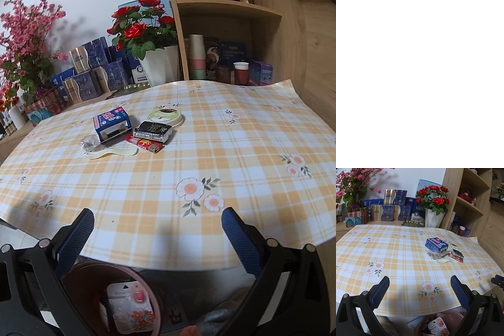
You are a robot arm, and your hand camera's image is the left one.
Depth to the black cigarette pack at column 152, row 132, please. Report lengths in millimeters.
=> Around 295 millimeters.
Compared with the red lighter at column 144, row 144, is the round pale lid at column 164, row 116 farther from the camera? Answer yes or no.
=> yes
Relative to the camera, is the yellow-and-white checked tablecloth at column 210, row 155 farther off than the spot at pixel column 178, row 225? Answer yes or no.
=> yes
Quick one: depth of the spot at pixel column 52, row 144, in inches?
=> Close to 15.3 inches.
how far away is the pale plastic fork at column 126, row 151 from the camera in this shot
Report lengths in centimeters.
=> I'd estimate 29.8 centimeters.
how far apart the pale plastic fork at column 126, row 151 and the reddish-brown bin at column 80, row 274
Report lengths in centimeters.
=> Just about 33.0 centimeters.
